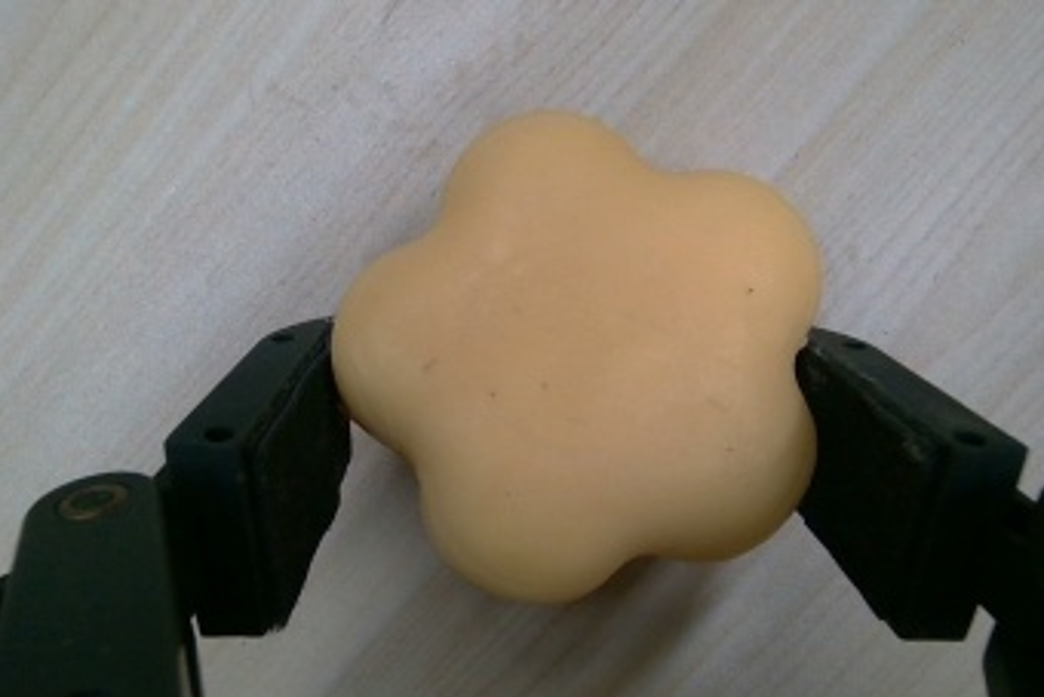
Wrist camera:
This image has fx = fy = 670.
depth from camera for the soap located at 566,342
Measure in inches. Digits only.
3.1
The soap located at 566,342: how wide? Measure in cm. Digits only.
5.8
